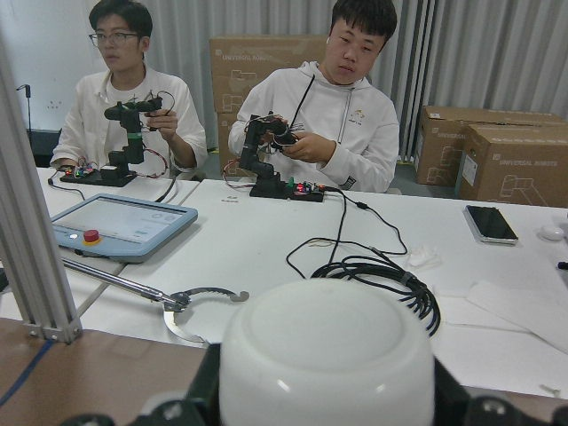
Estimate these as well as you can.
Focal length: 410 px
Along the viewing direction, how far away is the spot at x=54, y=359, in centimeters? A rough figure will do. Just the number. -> 51
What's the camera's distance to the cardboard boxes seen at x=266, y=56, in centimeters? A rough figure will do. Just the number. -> 273
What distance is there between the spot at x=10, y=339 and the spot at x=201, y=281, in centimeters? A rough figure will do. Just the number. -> 32
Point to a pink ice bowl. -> not in this picture
